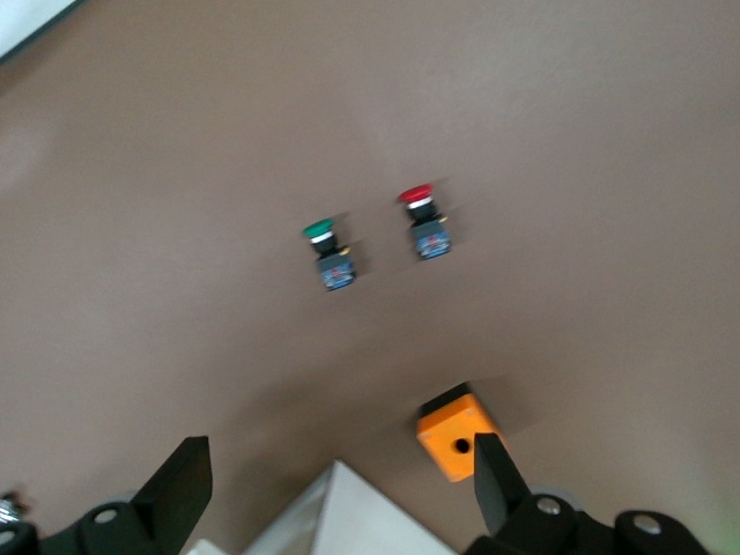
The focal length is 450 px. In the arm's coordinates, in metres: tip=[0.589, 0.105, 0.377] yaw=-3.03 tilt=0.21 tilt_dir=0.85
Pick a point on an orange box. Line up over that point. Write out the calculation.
Orange box: at (451, 421)
Going straight down, the gripper lands at: (410, 248)
Gap right in the image ≈ 0.053 m
Gap up in the image ≈ -0.191 m
Image right, in the arm's axes = (cos(yaw), sin(yaw)) = (cos(-3.03), sin(-3.03)) = (-0.994, -0.111)
Image up, in the arm's axes = (-sin(yaw), cos(yaw)) = (0.111, -0.994)
Move = gap right × image right + gap up × image up = 0.053 × (-0.994, -0.111) + (-0.191) × (0.111, -0.994) = (-0.074, 0.184) m
Target = tip + move = (0.589, 0.105) + (-0.074, 0.184) = (0.515, 0.289) m
Distance to move = √((-0.074)² + 0.184²) = 0.198 m
Lined up before the move (within 0.02 m)? 0.198 ≥ 0.02, so no
